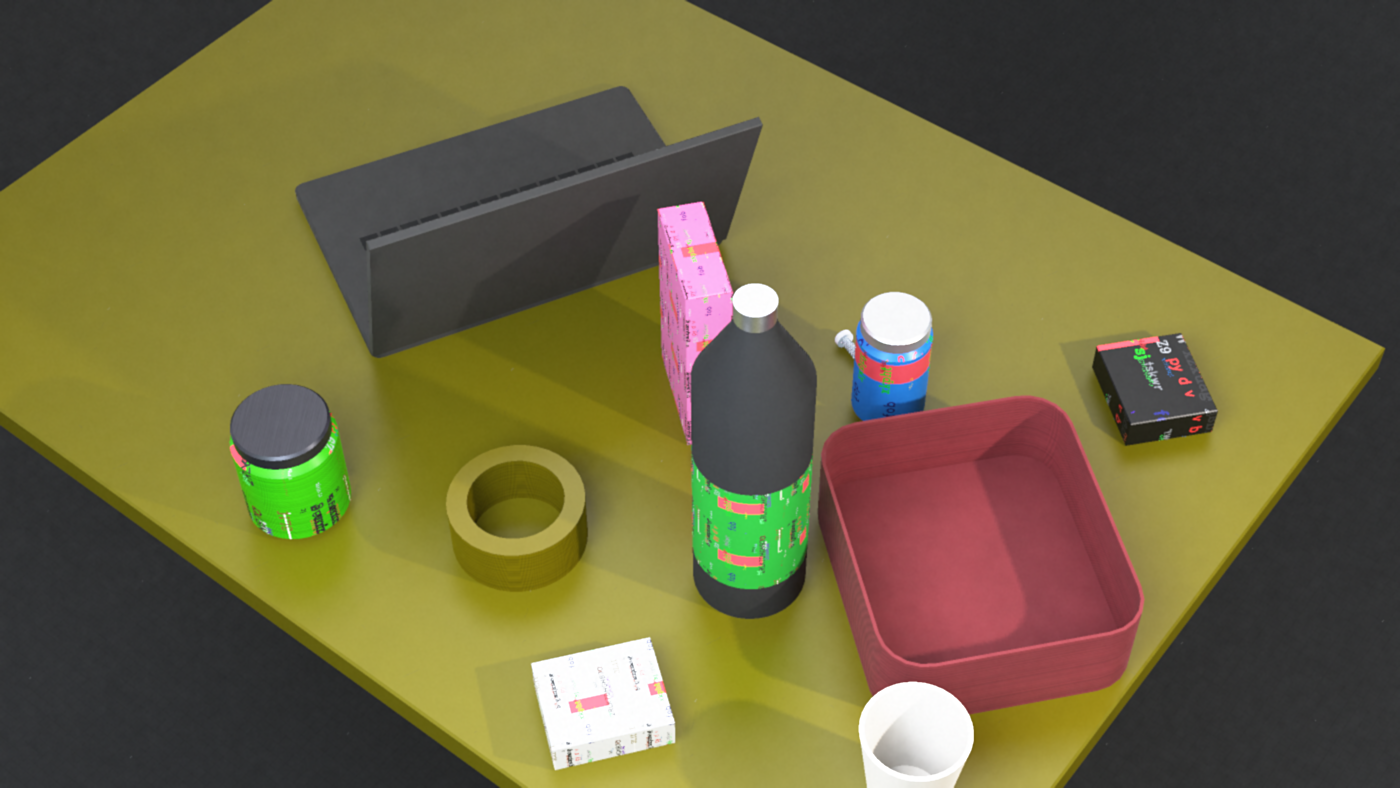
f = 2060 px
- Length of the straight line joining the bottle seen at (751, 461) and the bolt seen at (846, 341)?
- Best guess: 0.34 m.
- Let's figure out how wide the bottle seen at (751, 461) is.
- That'd be about 0.09 m.
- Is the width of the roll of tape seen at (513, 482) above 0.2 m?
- no
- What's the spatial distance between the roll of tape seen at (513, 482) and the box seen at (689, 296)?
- Somewhere around 0.22 m.
